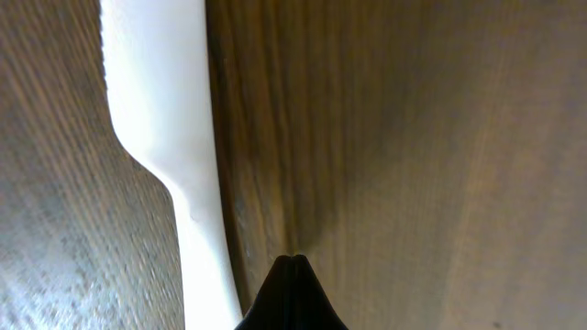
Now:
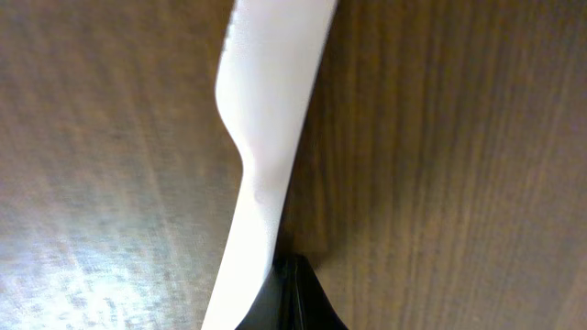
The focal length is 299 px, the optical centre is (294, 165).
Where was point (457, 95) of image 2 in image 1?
[306, 101]
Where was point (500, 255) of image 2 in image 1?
[381, 246]
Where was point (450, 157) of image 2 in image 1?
[313, 160]
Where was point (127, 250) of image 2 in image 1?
out of view
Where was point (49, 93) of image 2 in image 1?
out of view
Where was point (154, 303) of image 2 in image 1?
out of view
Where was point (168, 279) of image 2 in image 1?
[16, 322]
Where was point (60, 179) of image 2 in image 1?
out of view
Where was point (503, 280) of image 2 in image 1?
[389, 269]
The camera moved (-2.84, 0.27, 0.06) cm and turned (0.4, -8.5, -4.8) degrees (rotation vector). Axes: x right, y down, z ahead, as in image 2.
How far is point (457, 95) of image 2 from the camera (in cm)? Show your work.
In image 1: (306, 101)
Lens distortion: small
With the camera's turn undone = (306, 101) rotated by (-0.4, 8.5, 4.8) degrees = (356, 105)
Disparity in x = 356 - 457 = -101 px
Pixels from centre = 356 - 294 = 62 px
Depth = (focal length * move right - pixels from centre * move ahead) / disparity = (299 * (-2.84) - 62 * 0.06) / (-101) = (-849.16 - 3.72) / (-101) = -852.88 / (-101) = 8.4 cm
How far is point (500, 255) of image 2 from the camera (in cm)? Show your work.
In image 1: (381, 246)
Lens distortion: small
With the camera's turn undone = (381, 246) rotated by (-0.4, 8.5, 4.8) degrees = (424, 262)
Disparity in x = 424 - 500 = -76 px
Pixels from centre = 424 - 294 = 130 px
Depth = (focal length * move right - pixels from centre * move ahead) / disparity = (299 * (-2.84) - 130 * 0.06) / (-76) = (-849.16 - 7.8) / (-76) = -856.96 / (-76) = 11.3 cm
